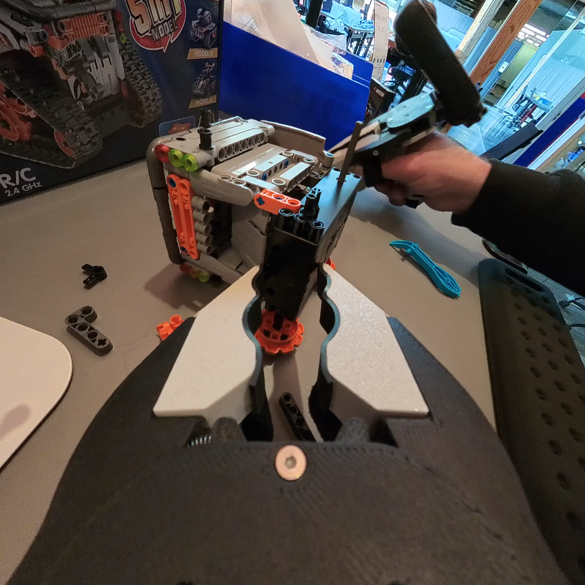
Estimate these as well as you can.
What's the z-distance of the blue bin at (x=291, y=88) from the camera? around 345 mm
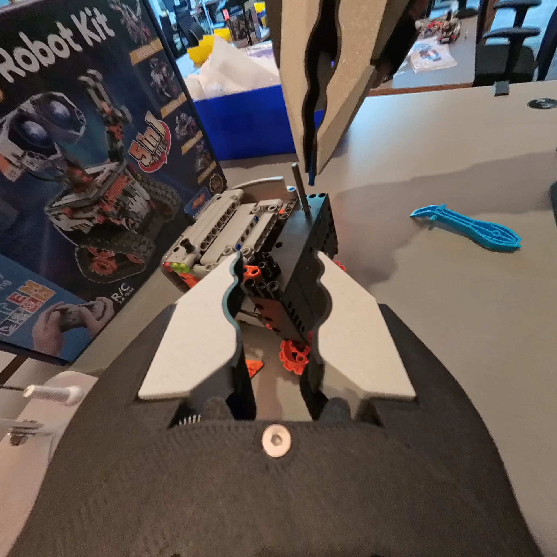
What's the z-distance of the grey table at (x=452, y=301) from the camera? around 208 mm
